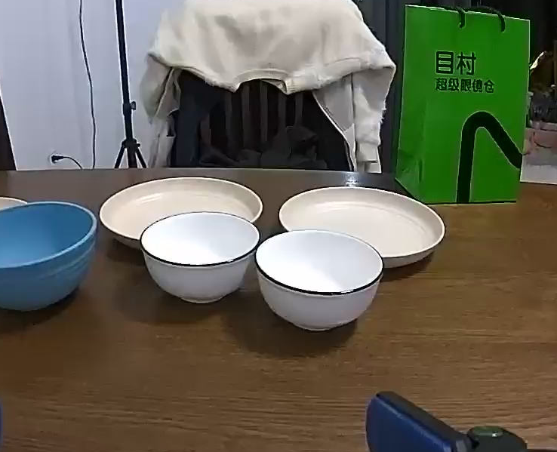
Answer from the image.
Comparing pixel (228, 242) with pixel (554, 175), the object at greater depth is pixel (554, 175).
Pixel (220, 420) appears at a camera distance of 0.4 m.
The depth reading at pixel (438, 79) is 0.7 m.
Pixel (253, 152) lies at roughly 1.6 m from the camera.
